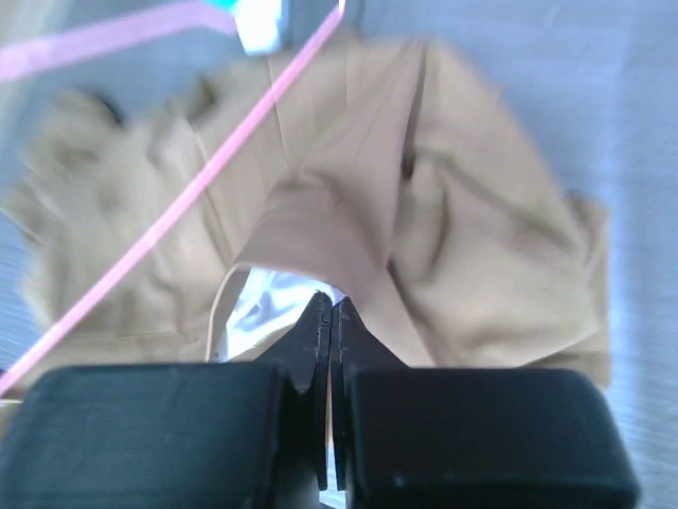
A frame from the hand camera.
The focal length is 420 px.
the skirt located at <466, 244> camera depth - 233mm
point <274, 161> camera depth - 258mm
point <200, 20> camera depth - 319mm
point <129, 197> camera depth - 302mm
